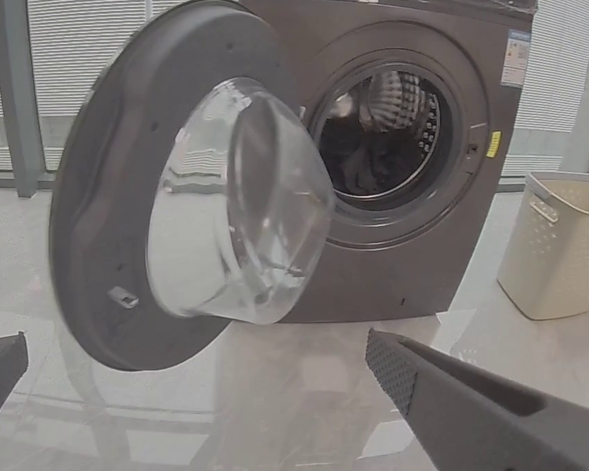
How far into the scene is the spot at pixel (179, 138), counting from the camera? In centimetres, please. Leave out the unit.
28.7
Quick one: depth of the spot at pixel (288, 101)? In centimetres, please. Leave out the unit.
48.7
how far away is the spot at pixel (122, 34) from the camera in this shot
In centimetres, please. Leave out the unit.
103.9
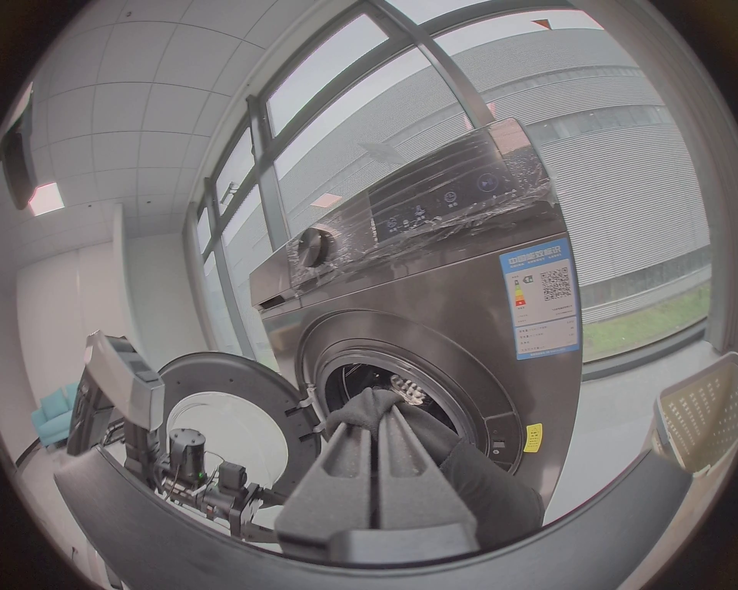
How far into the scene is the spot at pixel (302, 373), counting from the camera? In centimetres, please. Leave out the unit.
42.2
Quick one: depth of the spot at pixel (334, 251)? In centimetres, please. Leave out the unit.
26.6
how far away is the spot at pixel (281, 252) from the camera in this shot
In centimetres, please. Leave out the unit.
35.4
